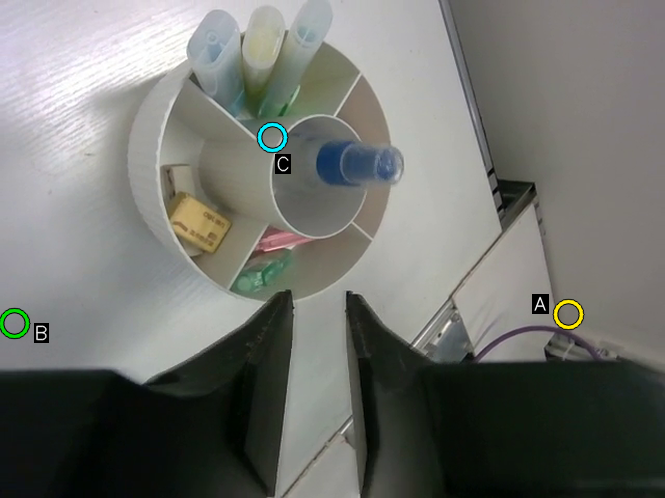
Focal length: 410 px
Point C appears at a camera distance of 189 mm.
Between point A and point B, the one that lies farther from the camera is point A.
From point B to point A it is 733 mm.
